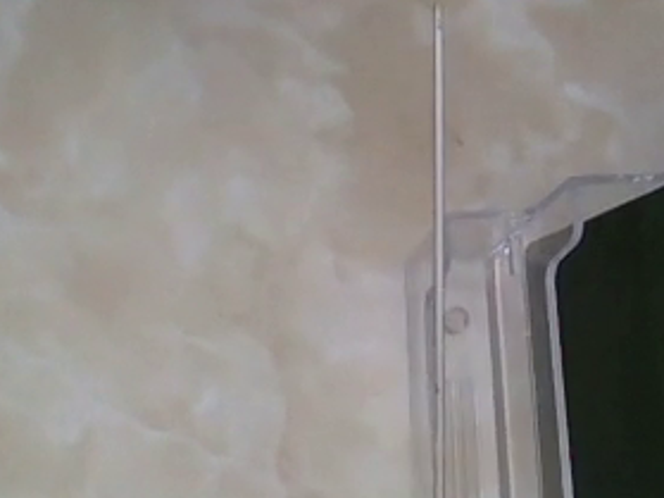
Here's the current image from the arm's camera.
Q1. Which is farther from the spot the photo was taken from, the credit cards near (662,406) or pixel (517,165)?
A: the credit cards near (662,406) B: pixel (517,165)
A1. B

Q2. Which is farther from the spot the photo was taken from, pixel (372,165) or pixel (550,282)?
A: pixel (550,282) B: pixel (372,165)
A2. B

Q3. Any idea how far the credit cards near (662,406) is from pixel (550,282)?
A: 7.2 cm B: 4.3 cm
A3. B

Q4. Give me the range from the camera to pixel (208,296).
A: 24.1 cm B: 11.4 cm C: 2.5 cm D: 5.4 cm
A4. A

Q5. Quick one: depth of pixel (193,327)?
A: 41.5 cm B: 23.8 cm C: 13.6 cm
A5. B

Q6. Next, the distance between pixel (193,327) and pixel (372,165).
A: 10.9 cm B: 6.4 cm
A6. B

